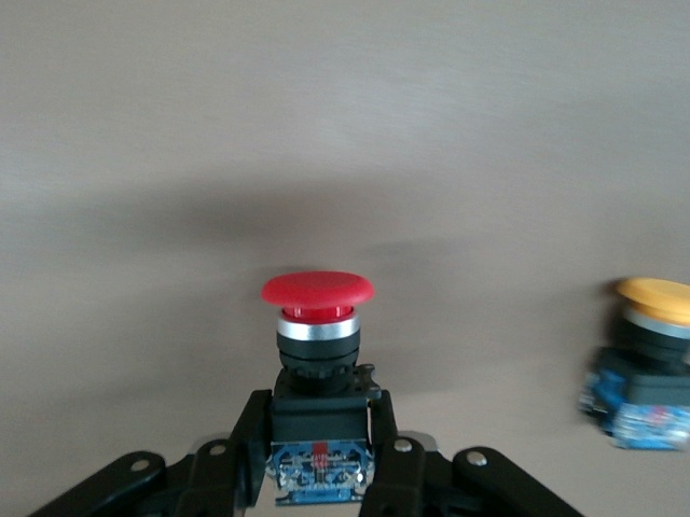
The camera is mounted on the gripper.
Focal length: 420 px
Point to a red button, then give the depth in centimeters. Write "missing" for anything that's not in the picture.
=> (317, 318), 14.1 cm
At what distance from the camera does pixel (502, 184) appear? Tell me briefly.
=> Around 19.1 cm.
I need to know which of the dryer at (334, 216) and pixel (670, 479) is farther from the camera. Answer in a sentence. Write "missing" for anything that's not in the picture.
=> missing
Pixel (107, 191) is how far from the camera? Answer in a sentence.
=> I'd say 18.0 cm.
